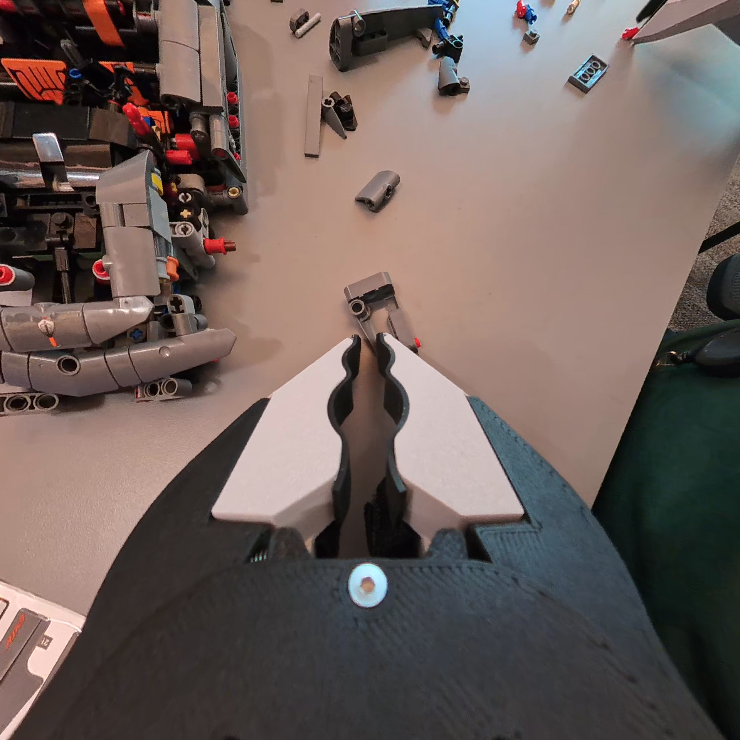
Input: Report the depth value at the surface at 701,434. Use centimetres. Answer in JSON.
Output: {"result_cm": 14.2}
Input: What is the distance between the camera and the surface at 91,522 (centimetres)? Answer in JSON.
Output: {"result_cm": 12.5}
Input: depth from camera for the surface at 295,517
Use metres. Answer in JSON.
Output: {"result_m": 0.065}
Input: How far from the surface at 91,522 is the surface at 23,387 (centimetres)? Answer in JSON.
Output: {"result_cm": 5.9}
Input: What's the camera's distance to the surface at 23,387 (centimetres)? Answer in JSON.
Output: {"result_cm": 11.9}
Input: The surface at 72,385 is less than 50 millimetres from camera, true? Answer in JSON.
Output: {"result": false}
